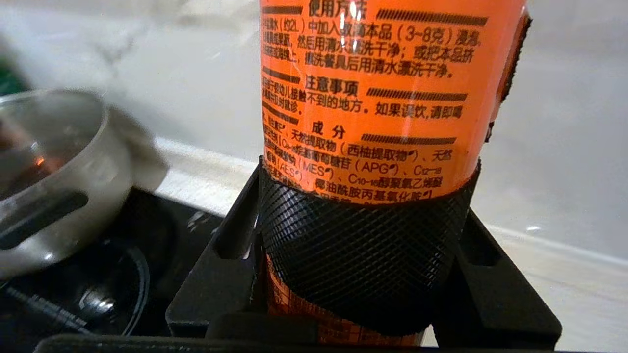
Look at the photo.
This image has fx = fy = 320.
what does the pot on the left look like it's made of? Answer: Shiny metal, likely steel
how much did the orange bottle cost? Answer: Can't tell the price of the bottle from the photo.
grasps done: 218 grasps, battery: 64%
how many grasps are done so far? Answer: 218 grasps are done so far.
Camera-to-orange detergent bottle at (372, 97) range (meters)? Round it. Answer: 0.06 metres
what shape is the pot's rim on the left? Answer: Round, partly cut off
